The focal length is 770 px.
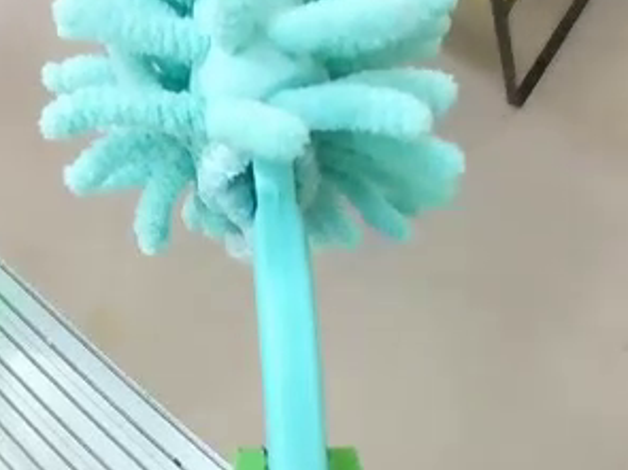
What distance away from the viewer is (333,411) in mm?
602

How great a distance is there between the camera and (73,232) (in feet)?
2.35

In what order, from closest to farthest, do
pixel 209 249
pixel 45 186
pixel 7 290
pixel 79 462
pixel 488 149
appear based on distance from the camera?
1. pixel 488 149
2. pixel 209 249
3. pixel 45 186
4. pixel 79 462
5. pixel 7 290

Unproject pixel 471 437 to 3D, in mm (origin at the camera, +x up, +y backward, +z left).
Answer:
(-153, -564, -122)

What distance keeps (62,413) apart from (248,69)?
777mm

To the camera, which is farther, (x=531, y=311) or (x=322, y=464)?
(x=531, y=311)

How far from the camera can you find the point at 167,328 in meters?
0.66

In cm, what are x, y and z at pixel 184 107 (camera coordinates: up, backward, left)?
(2.5, -14.8, 2.5)

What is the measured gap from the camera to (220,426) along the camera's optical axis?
62.5cm

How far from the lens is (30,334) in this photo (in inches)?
34.29

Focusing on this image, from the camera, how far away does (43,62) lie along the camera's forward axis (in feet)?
2.57

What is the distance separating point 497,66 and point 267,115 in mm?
536

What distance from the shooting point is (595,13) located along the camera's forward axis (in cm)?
61.7

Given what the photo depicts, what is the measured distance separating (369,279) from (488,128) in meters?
0.16

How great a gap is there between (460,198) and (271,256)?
49.0 cm

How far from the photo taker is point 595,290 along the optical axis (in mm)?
563

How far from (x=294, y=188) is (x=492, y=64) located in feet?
1.74

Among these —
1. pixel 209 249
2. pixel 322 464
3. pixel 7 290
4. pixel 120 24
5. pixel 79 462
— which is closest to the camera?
pixel 322 464

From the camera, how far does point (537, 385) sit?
0.56 metres

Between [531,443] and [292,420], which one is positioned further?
[531,443]

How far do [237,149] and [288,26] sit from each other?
0.03m

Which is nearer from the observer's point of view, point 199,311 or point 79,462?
point 199,311

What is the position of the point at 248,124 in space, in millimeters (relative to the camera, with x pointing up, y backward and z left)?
(20, -136, 12)
